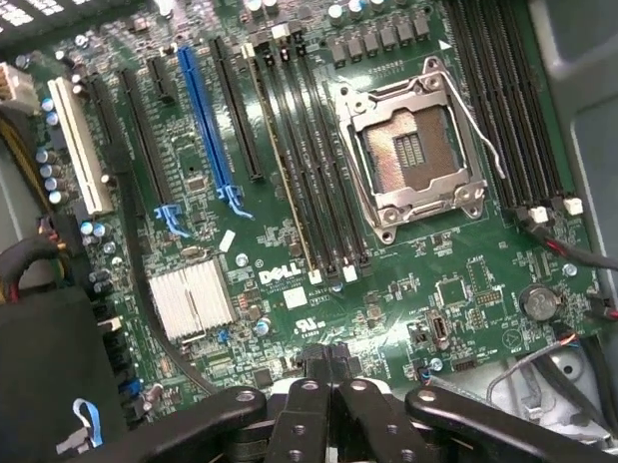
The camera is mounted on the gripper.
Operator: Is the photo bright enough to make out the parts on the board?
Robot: Yes, the scene is well lit and the main parts are easy to make out, though the finest details are a bit soft.
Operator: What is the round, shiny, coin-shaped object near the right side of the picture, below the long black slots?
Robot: It looks like a coin-cell battery.
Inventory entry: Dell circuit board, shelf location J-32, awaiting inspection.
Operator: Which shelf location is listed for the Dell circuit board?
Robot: The listed shelf location is J-32.
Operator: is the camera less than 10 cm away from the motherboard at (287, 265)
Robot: no
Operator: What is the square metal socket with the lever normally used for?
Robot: It is normally used to hold a computer's processor and connect it to the board.
